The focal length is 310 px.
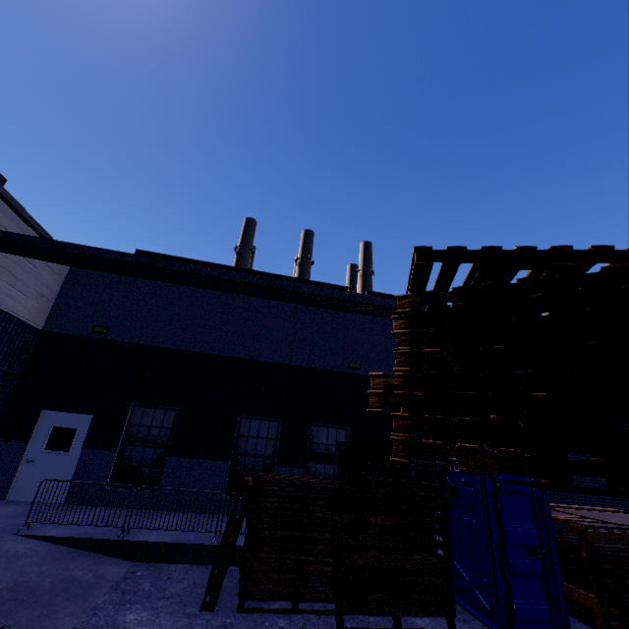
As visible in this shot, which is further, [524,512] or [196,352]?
[196,352]

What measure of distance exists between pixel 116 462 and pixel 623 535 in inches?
495

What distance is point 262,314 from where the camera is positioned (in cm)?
1243

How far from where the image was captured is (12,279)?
9.17 metres

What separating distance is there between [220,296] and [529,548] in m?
11.3

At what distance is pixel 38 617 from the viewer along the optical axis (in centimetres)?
436

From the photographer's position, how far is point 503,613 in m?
5.41

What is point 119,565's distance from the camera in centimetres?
638

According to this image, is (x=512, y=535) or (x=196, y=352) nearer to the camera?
(x=512, y=535)

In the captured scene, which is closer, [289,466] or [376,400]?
[376,400]

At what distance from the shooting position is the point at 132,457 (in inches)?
394

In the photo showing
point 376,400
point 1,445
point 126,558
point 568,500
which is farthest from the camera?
point 568,500

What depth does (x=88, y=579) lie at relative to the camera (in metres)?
5.61

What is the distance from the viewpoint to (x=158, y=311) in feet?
38.4

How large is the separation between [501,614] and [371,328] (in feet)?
29.7

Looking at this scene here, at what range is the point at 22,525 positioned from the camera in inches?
260

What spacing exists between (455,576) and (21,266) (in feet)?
45.5

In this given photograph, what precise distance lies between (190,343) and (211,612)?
7.98 m

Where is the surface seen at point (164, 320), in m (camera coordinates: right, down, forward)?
(-5.53, 0.24, 11.61)

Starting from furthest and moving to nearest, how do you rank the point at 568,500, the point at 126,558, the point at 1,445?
1. the point at 568,500
2. the point at 1,445
3. the point at 126,558

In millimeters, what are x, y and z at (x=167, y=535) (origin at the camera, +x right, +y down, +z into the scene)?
(-3446, 5174, 7375)

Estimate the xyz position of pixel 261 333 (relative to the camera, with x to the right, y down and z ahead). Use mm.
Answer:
(-2031, 740, 12148)

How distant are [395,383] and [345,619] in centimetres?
481
